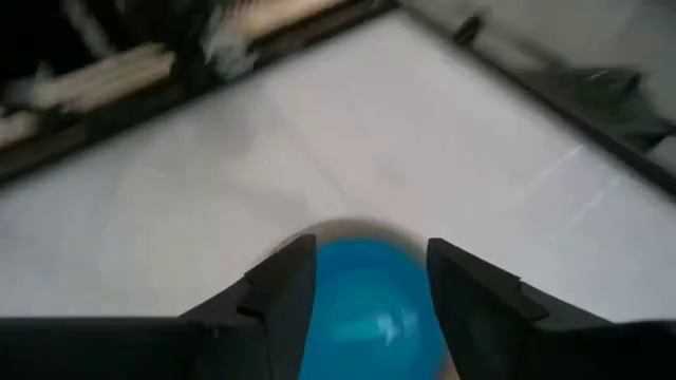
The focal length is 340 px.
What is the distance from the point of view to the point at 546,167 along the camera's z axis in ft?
1.298

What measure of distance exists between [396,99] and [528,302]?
43.4 cm

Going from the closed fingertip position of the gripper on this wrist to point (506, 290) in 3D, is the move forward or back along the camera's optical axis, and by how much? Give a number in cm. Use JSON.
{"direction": "back", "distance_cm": 4.2}

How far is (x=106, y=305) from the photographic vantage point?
13.51 inches

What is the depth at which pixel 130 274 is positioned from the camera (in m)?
0.359

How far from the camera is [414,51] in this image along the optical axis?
0.521 metres

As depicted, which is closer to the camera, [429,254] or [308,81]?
[429,254]

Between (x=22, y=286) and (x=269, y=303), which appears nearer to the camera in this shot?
(x=269, y=303)

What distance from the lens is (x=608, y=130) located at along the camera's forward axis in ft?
1.346

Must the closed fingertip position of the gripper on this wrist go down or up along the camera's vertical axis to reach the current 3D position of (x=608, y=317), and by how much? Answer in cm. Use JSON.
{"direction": "down", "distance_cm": 9.5}

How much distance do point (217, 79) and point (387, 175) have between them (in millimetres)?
302

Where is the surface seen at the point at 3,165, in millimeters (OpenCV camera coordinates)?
(-429, -34, 433)

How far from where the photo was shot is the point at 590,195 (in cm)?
37.2

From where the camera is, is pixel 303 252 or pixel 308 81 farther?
pixel 308 81

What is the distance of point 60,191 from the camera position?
0.427 m

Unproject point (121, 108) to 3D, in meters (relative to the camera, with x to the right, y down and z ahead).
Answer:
(-0.298, -0.115, 0.466)

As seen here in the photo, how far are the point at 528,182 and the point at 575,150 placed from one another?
0.079 metres

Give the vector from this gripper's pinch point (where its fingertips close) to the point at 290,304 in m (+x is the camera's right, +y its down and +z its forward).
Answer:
(-0.021, 0.007, -0.034)

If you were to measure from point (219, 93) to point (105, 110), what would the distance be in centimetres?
15.3

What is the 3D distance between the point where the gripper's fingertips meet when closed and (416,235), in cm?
26.3

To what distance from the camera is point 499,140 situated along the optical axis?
1.378 ft

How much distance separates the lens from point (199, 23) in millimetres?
435

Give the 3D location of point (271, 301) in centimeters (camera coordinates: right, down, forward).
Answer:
(-1.3, 2.1, 6.5)

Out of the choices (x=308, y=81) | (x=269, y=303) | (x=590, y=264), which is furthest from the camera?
(x=308, y=81)

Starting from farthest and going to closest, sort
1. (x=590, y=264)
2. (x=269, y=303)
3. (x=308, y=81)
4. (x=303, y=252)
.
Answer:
(x=308, y=81)
(x=590, y=264)
(x=303, y=252)
(x=269, y=303)

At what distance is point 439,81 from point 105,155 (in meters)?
0.469

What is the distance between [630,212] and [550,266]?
0.378 ft
